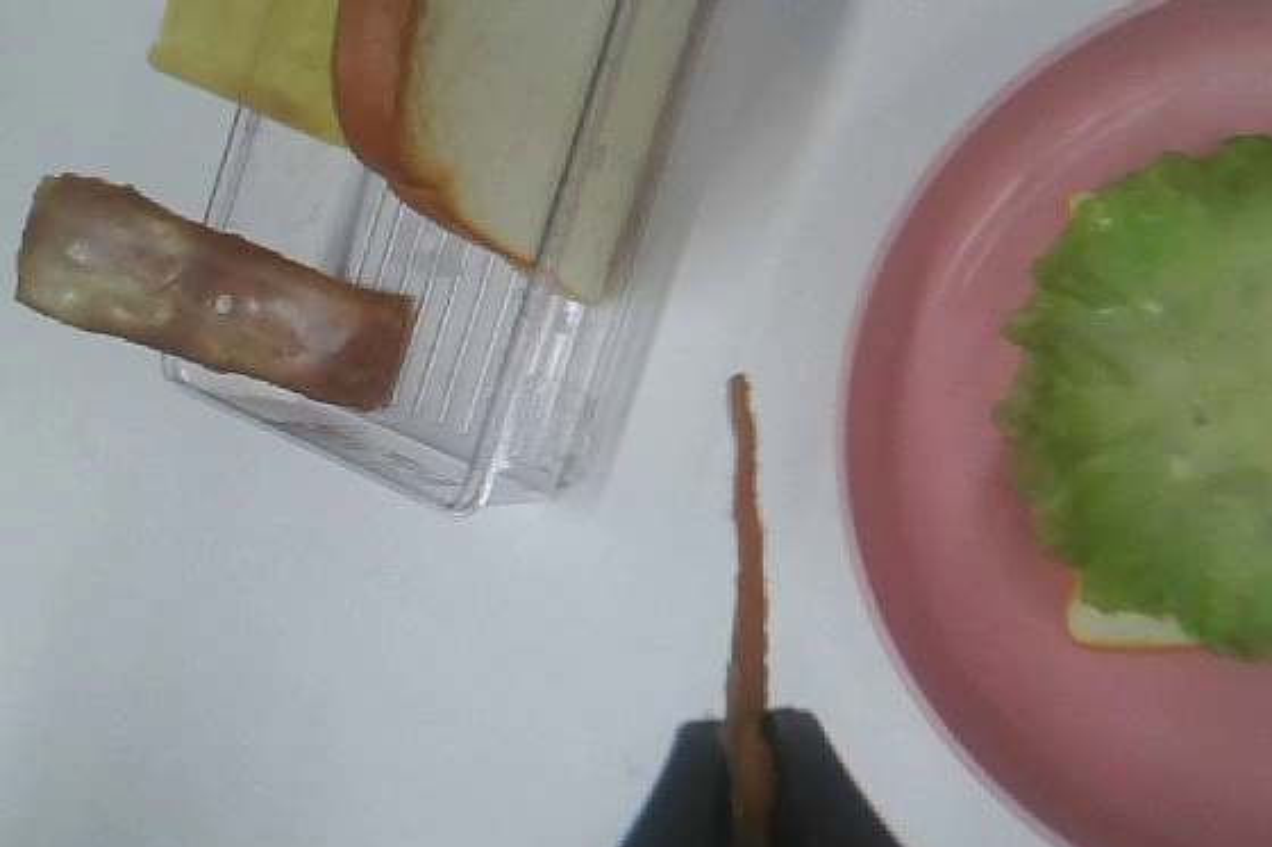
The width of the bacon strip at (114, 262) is 4 cm.
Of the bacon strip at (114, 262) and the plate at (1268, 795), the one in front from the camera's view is the plate.
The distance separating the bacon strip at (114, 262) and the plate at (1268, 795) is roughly 35 cm.
